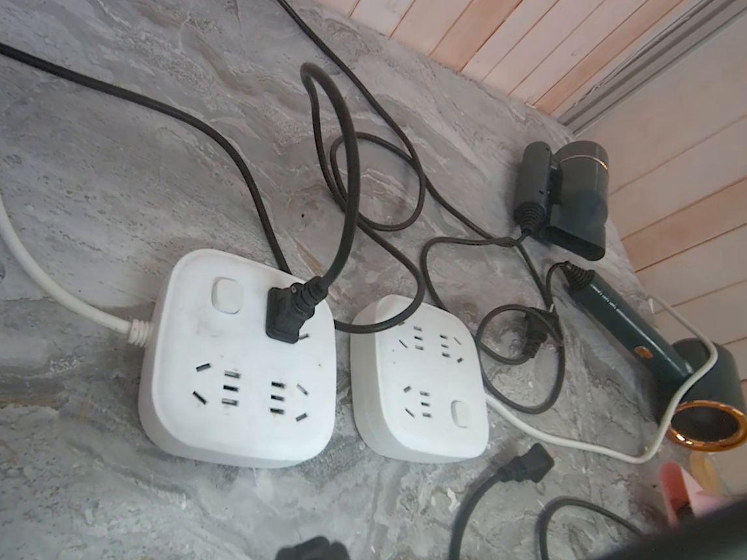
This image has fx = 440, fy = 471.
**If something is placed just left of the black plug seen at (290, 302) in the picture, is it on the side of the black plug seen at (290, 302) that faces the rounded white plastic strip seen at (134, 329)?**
yes

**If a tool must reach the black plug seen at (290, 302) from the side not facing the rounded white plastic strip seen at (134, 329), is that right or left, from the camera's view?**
right

